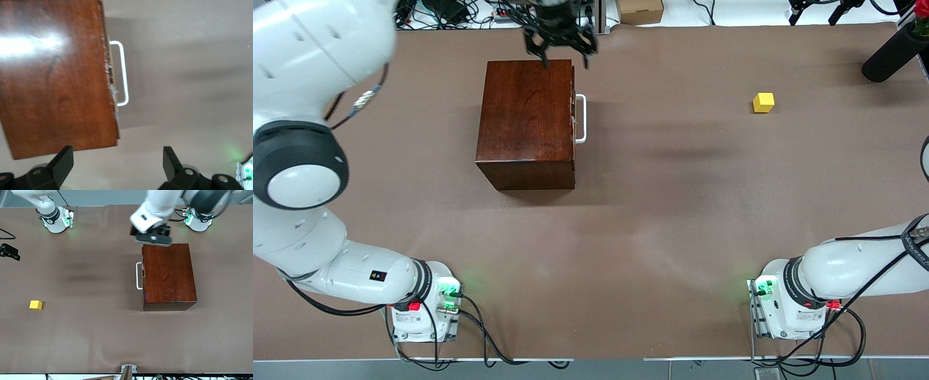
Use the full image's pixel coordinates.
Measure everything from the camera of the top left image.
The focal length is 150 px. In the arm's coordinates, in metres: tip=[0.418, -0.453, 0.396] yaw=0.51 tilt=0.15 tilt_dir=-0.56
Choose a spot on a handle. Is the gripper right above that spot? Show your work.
Handle: at (123, 73)
Where the gripper would land: (116, 104)
Error right in the image ≈ 0.029 m
Error up in the image ≈ 0.056 m
Image right, in the arm's axes = (cos(yaw), sin(yaw)) = (cos(0.51), sin(0.51)) = (0.873, 0.488)
Image up, in the arm's axes = (-sin(yaw), cos(yaw)) = (-0.488, 0.873)
Move = error right * image right + error up * image up = 0.029 * (0.873, 0.488) + 0.056 * (-0.488, 0.873) = (-0.002, 0.063) m
New position = tip + move = (0.418, -0.453) + (-0.002, 0.063) = (0.416, -0.390) m
Distance to move = sqrt((-0.002)^2 + 0.063^2) = 0.063 m
Lined up (within 0.02 m)? 0.063 >= 0.02, so no
